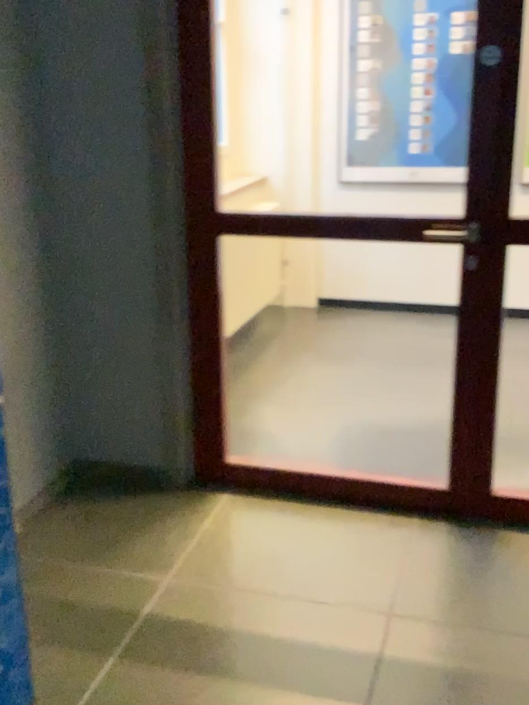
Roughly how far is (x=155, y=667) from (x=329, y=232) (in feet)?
5.31

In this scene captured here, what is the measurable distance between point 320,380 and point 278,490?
143 cm

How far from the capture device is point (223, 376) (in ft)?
15.5

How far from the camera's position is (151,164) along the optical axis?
3.28m

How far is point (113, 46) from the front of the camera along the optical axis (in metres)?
3.18

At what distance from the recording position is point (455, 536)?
10.5 feet

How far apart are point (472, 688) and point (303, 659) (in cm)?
46

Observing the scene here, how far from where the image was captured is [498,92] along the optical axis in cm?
288

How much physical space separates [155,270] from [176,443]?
27.2 inches

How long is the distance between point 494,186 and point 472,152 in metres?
0.13

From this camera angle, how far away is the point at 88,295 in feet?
11.4

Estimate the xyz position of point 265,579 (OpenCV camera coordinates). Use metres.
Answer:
(0.00, 0.74, 2.97)

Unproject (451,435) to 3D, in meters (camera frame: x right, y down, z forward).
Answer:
(0.66, 0.29, 3.24)

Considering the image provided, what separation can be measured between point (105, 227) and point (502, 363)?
2402 mm

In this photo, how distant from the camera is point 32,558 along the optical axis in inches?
122

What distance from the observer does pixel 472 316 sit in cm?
312

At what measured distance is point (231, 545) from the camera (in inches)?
125

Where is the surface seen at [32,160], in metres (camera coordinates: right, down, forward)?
(-0.82, -0.68, 3.21)
